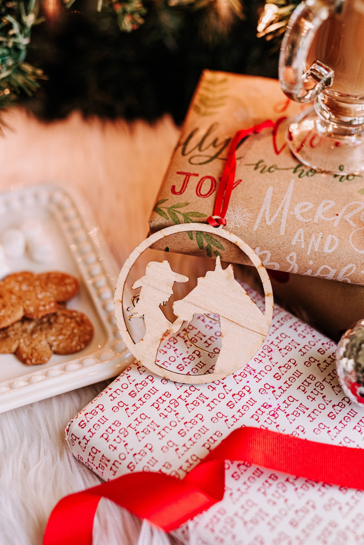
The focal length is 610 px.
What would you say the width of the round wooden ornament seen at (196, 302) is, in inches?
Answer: 3.4 inches.
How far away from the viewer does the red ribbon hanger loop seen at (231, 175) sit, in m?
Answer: 0.360 meters.
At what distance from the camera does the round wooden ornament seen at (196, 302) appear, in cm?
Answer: 33.5 centimeters.
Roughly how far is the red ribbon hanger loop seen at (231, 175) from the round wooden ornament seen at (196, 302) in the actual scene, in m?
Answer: 0.081 meters.
